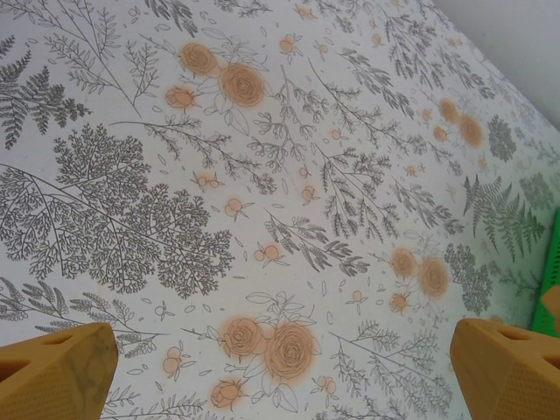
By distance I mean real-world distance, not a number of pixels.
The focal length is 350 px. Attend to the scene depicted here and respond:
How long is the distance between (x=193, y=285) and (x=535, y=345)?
208 millimetres

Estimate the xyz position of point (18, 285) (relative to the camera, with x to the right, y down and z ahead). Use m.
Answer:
(-0.153, 0.045, 0.202)

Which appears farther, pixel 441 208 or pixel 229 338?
pixel 441 208

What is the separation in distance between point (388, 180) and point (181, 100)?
0.209 metres

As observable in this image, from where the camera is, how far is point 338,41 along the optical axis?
348 mm

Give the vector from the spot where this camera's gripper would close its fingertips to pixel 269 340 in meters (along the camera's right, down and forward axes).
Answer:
(-0.007, 0.065, 0.168)

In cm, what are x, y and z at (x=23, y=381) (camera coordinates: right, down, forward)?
(-4.7, 3.2, 6.4)

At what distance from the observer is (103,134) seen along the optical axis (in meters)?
0.238

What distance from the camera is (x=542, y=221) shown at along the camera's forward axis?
0.450 meters

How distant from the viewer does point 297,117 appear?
310mm

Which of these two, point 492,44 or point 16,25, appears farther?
point 492,44

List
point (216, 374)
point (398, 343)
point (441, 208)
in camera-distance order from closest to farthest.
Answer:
1. point (216, 374)
2. point (398, 343)
3. point (441, 208)

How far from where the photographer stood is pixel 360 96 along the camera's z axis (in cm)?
34.8

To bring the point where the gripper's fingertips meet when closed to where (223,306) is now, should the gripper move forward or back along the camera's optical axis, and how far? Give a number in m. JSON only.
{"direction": "forward", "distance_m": 0.159}

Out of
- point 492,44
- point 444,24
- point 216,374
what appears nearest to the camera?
point 216,374

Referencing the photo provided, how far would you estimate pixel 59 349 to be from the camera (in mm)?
75

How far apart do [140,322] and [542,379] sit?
219 millimetres

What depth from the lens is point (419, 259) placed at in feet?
1.126

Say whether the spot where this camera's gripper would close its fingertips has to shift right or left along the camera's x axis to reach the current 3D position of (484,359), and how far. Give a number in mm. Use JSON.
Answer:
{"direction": "right", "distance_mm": 47}

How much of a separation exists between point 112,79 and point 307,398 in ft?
0.922

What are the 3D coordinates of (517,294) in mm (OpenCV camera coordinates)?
(284, 99, 401)

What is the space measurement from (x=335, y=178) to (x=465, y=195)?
17.8 centimetres

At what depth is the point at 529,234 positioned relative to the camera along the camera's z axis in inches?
17.02

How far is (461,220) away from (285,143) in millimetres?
225

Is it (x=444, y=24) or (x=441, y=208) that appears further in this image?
(x=444, y=24)

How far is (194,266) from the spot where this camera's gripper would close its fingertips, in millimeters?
167

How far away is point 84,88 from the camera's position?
9.34 inches
